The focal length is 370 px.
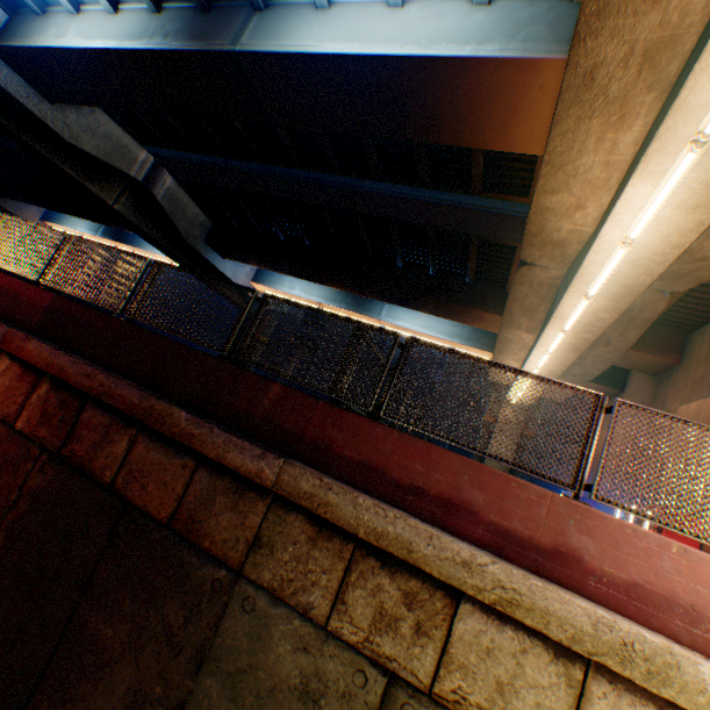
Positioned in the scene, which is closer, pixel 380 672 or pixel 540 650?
pixel 540 650

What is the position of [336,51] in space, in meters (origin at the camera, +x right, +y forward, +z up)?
(-0.38, 7.67, 6.32)

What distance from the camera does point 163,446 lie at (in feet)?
17.6

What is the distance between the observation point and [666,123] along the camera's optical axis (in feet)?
16.7

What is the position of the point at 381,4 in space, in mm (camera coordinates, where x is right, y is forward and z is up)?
(566, 7741, 7391)

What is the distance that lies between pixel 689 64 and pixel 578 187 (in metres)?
2.84

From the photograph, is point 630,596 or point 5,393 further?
point 5,393

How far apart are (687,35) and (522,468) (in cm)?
582

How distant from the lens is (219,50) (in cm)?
879

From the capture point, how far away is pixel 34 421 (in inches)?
242

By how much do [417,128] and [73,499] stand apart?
387 inches

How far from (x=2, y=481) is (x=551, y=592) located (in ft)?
26.0

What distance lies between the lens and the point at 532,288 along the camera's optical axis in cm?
1288

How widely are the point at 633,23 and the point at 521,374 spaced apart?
4.76 m

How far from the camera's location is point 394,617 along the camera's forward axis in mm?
3995

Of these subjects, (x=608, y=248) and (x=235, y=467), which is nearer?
(x=235, y=467)

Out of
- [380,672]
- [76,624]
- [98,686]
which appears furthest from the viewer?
[76,624]

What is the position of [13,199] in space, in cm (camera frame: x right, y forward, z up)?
(-2999, 3266, 1369)

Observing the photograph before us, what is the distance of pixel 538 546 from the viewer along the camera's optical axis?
4.01 metres

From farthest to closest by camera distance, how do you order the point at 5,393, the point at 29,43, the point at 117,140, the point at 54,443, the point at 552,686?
the point at 117,140 > the point at 29,43 > the point at 5,393 > the point at 54,443 > the point at 552,686

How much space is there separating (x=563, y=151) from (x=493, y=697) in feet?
26.7

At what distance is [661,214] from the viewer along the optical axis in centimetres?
649

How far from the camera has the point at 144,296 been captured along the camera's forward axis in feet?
22.8
